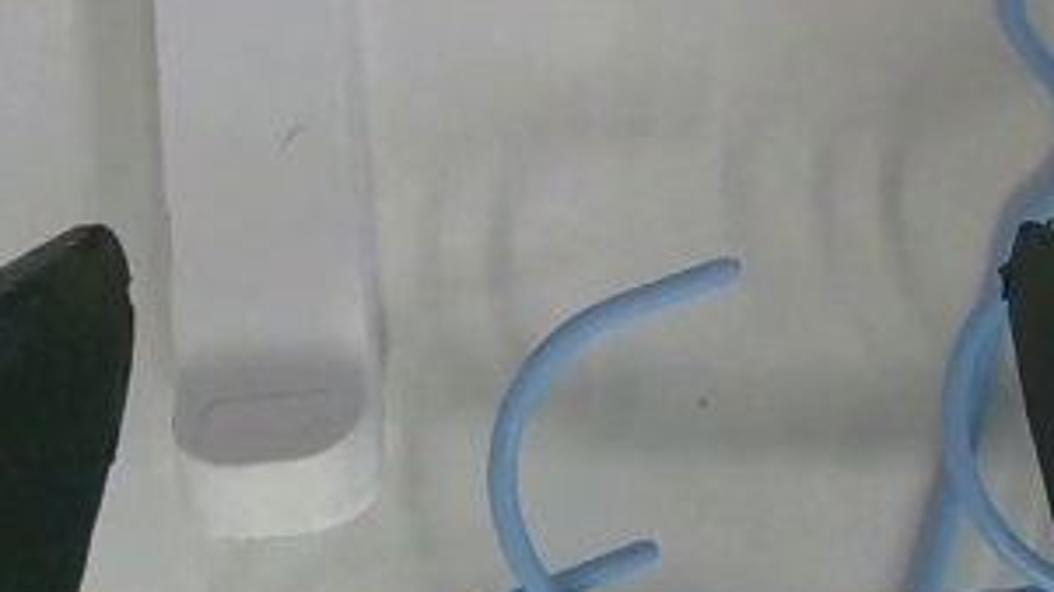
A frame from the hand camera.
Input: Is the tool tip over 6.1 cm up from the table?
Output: yes
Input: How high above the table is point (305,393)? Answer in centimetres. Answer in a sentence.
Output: Its height is 2.1 cm.
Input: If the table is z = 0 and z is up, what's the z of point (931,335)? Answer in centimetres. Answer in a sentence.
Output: It's 0.0 cm up.
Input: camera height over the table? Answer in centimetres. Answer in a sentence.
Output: The camera is at 24.9 cm.
